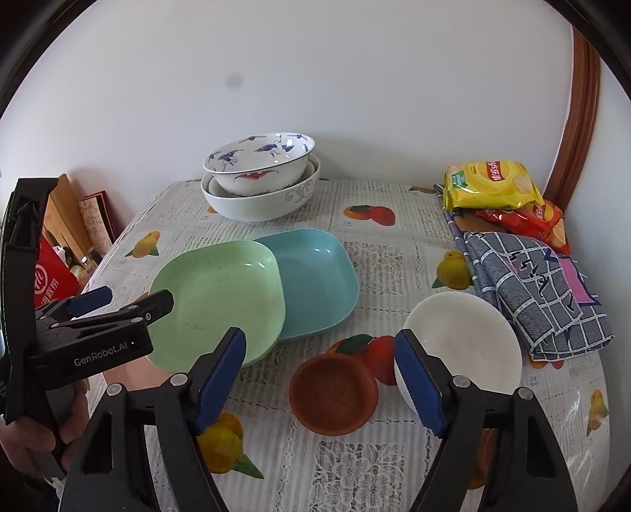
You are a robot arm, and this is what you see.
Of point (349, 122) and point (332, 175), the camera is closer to point (349, 122).
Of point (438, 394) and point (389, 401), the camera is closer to point (438, 394).
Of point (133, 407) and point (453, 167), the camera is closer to point (133, 407).
